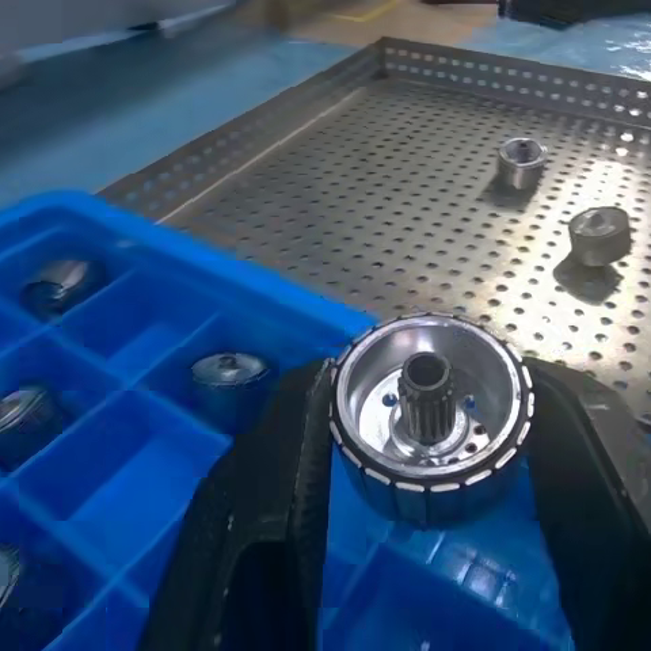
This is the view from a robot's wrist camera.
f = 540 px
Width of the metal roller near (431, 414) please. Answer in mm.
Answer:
34 mm
